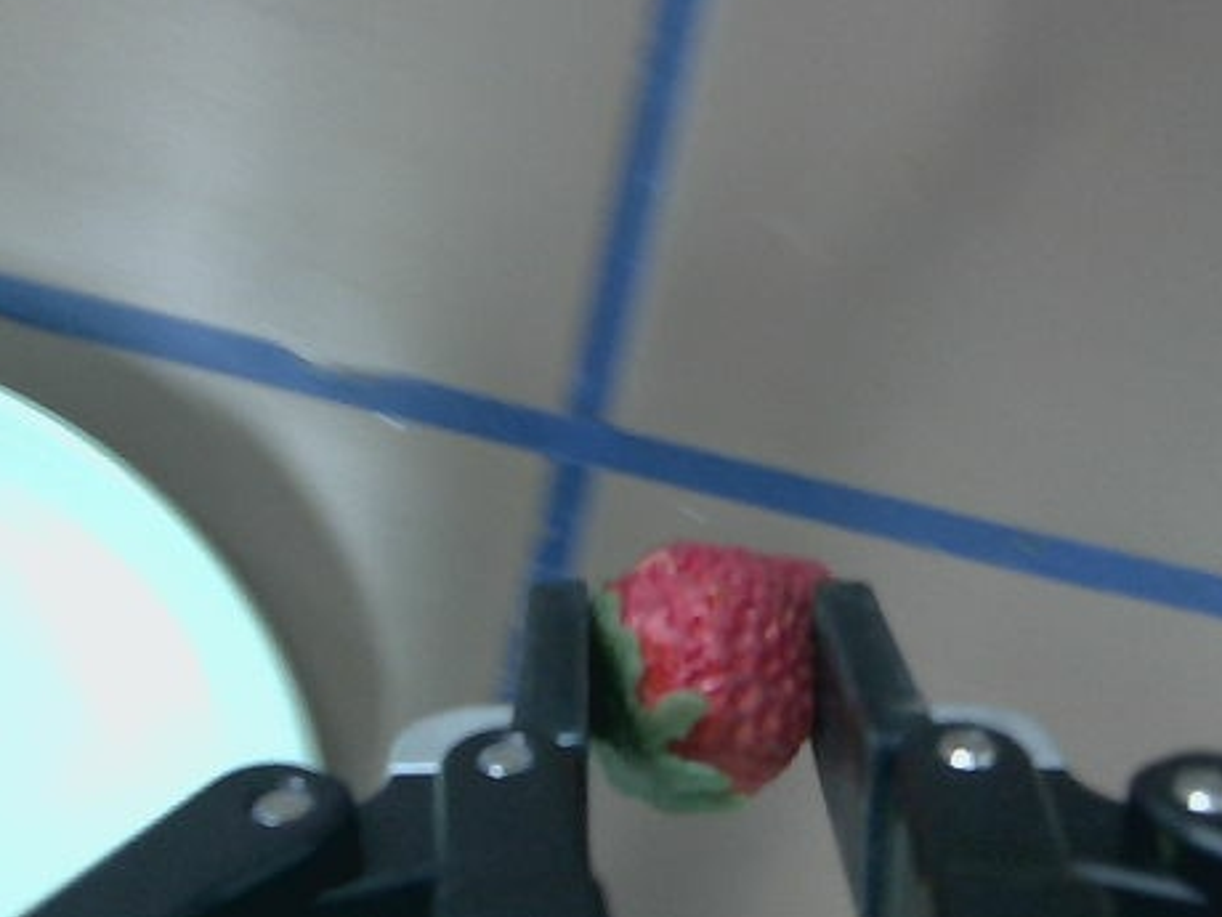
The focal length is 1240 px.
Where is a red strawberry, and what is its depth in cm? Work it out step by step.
Location: (707, 652)
Edge pixels: (683, 808), (717, 547)
Size in pixels = √((717 − 683)² + (808 − 547)²) = 263 px
Physical size ≈ 3.1 cm
Distance = focal length × physical size / size in pixels = 1240 × 3.1 / 263 = 14.6 cm
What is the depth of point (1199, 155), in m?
0.252
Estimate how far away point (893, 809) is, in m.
0.114
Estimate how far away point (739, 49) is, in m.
0.245
